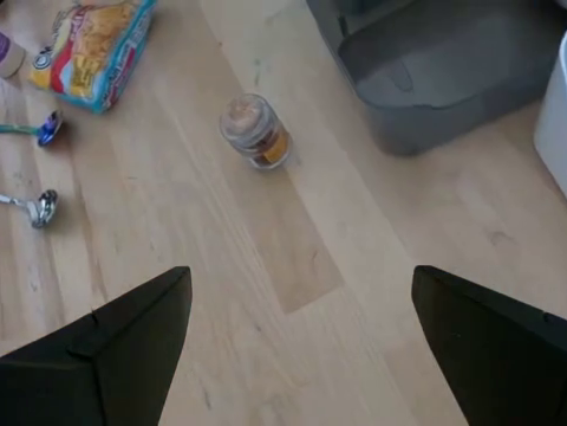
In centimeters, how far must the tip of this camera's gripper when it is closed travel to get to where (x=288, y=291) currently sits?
17.0

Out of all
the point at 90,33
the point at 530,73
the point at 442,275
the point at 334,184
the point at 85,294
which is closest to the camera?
the point at 442,275

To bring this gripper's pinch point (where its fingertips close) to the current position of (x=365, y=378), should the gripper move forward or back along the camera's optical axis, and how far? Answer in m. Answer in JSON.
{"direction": "forward", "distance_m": 0.134}

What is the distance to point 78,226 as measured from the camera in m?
0.35

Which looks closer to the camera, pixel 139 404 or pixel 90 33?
pixel 139 404

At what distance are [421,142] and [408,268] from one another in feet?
0.27

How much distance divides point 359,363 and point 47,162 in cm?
36.5

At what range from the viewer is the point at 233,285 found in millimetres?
288

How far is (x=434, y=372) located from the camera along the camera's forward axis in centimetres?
23.4

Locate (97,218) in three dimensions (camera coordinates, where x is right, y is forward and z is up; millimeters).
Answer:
(-175, 349, -5)

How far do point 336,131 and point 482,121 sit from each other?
0.10 m

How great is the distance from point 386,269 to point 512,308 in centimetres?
18.3

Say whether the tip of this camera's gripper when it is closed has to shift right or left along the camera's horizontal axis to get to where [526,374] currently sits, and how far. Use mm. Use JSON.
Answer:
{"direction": "right", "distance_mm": 37}

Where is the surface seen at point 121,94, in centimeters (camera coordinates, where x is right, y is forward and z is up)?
(-16.9, 38.7, 12.3)

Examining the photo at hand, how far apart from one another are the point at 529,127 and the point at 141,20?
0.35 metres

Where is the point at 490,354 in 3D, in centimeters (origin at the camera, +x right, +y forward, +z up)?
(4.1, 7.7, -2.8)

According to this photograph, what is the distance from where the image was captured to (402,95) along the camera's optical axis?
29.2 cm

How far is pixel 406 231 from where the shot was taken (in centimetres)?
26.3

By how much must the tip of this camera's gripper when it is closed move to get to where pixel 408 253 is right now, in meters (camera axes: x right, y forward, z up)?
(0.078, 0.149, -0.008)

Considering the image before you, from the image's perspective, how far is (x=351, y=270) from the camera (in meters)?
0.27

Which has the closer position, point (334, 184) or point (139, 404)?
point (139, 404)

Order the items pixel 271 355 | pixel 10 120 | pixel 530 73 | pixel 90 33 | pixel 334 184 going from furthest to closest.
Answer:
1. pixel 10 120
2. pixel 90 33
3. pixel 334 184
4. pixel 271 355
5. pixel 530 73

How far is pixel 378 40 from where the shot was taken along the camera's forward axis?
12.29 inches

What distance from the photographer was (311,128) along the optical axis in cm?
30.8

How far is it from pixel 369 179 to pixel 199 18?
0.25m

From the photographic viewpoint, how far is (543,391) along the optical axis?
2.54 inches

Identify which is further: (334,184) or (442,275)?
(334,184)
